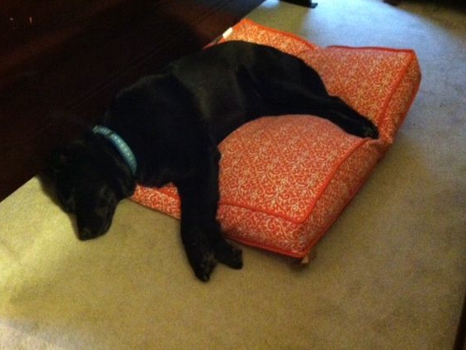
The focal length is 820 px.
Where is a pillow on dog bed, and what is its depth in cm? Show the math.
Location: (303, 148)
Endpoints: (225, 234), (399, 50)
Span in the image = √((399 - 225)² + (234 - 50)²) = 253 px
True span ≈ 66.4 cm
Distance = focal length × true span / span in the image = 820 × 66.4 / 253 = 215.2 cm
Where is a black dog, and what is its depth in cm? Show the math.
Location: (189, 139)
Endpoints: (64, 207), (315, 71)
Span in the image = √((315 - 64)² + (207 - 71)²) = 285 px
True span ≈ 75.6 cm
Distance = focal length × true span / span in the image = 820 × 75.6 / 285 = 217.5 cm
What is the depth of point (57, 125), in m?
2.119
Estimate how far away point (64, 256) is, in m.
2.104
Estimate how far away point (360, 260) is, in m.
2.081
